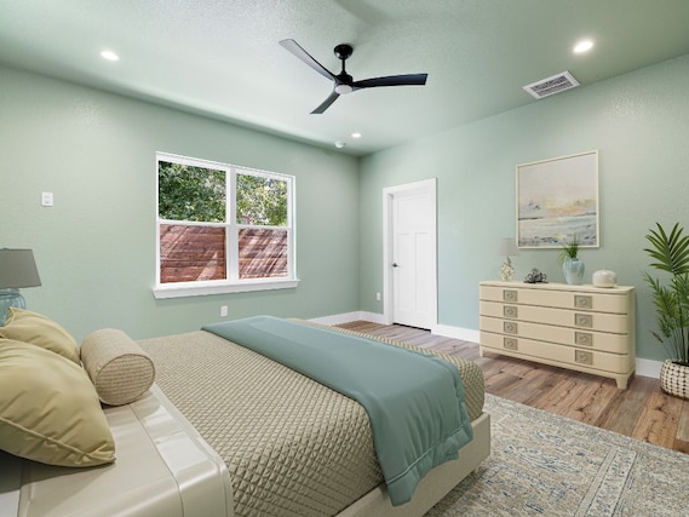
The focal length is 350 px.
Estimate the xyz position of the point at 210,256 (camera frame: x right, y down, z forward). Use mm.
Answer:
(-1602, -29, 4130)

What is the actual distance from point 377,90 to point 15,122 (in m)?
3.14

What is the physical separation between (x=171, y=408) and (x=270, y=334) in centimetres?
81

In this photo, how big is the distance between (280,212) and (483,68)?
290cm

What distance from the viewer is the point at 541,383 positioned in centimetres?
289

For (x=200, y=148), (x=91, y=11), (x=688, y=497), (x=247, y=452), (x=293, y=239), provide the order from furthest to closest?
(x=293, y=239) → (x=200, y=148) → (x=91, y=11) → (x=688, y=497) → (x=247, y=452)

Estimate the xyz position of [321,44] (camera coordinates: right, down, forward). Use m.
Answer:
(-0.17, -1.61, 2.61)

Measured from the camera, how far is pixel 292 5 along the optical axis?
220 centimetres

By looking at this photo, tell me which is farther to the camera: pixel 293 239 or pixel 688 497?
pixel 293 239

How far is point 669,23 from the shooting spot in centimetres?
241

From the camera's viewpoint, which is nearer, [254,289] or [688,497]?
[688,497]

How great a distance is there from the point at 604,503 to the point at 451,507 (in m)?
0.68

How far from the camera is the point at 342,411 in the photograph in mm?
1161

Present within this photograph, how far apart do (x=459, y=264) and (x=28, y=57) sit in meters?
4.57

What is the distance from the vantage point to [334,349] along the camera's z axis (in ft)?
5.62

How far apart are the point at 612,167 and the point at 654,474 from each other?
8.46 feet

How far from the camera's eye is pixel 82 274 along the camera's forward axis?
10.6ft

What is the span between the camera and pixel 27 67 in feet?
9.46

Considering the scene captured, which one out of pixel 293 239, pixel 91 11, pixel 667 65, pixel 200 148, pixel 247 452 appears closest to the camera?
pixel 247 452

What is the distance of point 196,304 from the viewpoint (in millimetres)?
3897

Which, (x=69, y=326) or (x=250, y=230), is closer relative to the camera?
(x=69, y=326)

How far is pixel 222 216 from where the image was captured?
421cm

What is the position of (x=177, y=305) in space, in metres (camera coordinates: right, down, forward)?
(-1.82, 0.51, 3.77)
